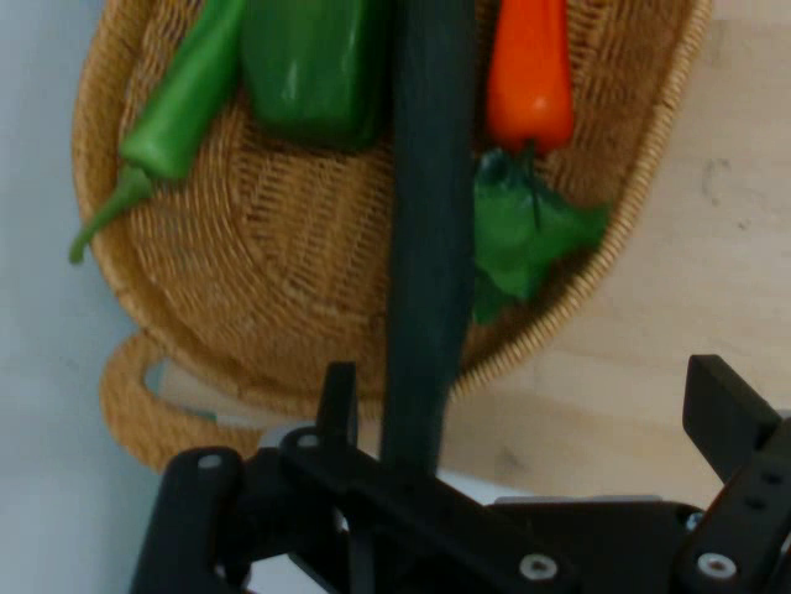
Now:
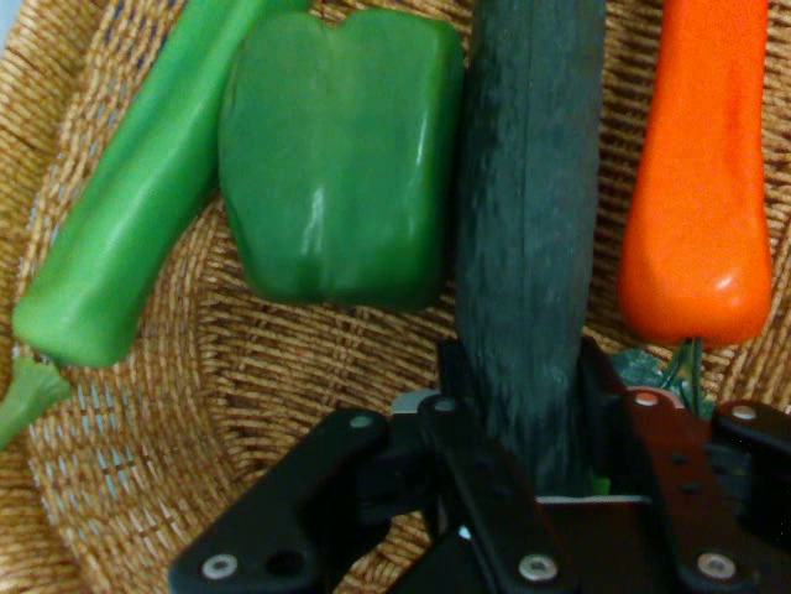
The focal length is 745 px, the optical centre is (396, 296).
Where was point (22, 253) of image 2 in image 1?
[122, 113]
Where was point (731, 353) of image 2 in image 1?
[553, 161]
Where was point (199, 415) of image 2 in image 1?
[230, 228]
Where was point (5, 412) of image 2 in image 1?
[117, 196]
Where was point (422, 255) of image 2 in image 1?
[355, 93]
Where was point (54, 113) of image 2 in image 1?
[140, 28]
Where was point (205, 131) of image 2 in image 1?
[230, 33]
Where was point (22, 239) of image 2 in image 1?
[122, 104]
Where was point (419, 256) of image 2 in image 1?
[354, 93]
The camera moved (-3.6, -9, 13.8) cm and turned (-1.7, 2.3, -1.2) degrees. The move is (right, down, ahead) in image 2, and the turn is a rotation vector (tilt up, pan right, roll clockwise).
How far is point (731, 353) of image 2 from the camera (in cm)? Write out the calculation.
In image 1: (553, 161)
Lens distortion: small
Without the rotation = (553, 161) rotated by (1.7, -2.3, 1.2) degrees = (526, 142)
Disparity in y = 142 - 353 = -211 px
Pixels from centre = 142 - 296 = -154 px
Depth = (focal length * move down - pixels from centre * move ahead) / disparity = (745 * (-9) - (-154) * 13.8) / (-211) = (-6705 - (-2125.2)) / (-211) = -4579.8 / (-211) = 21.7 cm
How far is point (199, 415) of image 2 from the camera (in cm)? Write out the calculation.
In image 1: (230, 228)
Lens distortion: small
Without the rotation = (230, 228) rotated by (1.7, -2.3, 1.2) degrees = (199, 201)
Disparity in y = 201 - 415 = -214 px
Pixels from centre = 201 - 296 = -95 px
Depth = (focal length * move down - pixels from centre * move ahead) / disparity = (745 * (-9) - (-95) * 13.8) / (-214) = (-6705 - (-1311)) / (-214) = -5394 / (-214) = 25.2 cm
